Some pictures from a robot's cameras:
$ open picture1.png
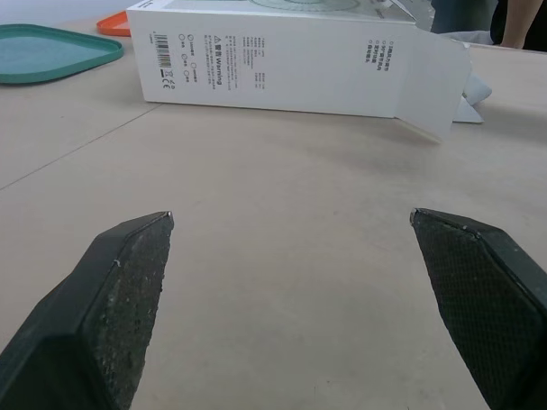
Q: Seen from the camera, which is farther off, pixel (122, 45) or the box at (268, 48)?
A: pixel (122, 45)
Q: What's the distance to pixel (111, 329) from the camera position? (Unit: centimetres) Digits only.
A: 6.2
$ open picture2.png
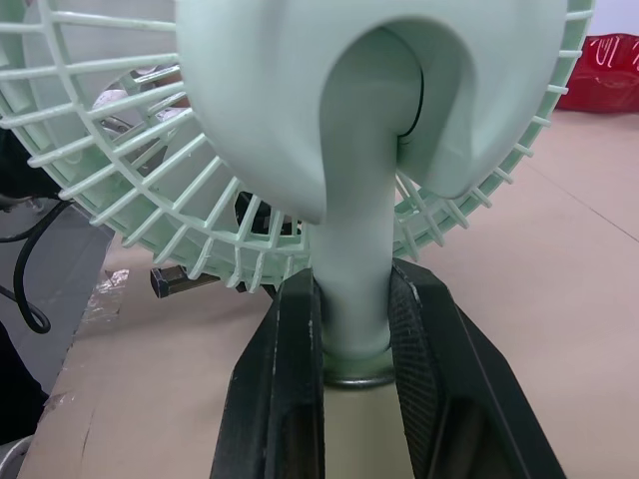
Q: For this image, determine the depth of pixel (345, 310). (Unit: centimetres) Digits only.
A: 8.7
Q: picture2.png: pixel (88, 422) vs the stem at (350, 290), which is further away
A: pixel (88, 422)
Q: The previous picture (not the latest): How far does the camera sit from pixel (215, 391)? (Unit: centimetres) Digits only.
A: 13.2
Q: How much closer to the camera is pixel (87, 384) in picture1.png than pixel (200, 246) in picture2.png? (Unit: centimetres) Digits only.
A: 3.5
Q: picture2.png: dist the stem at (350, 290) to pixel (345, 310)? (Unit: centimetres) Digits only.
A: 0.6
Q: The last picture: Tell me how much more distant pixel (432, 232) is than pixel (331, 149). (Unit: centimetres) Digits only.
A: 4.5
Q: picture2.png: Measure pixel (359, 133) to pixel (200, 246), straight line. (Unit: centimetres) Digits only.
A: 4.9
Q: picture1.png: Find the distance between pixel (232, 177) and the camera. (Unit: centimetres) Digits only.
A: 24.6
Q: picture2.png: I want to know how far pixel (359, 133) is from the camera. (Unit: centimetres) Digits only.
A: 6.4
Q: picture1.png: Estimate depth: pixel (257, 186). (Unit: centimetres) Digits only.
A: 23.9
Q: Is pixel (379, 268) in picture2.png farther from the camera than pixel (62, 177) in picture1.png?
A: no
